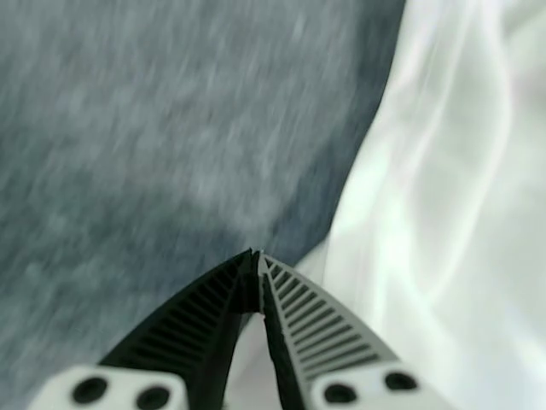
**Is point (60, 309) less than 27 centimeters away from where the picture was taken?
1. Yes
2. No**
1

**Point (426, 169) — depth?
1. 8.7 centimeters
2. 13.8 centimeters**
2

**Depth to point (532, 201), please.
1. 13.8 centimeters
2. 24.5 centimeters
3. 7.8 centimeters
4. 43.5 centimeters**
1

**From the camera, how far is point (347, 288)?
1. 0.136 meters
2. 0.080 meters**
1

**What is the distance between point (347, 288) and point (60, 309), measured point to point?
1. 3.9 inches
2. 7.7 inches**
1

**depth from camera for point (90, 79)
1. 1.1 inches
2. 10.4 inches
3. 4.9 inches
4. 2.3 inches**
3

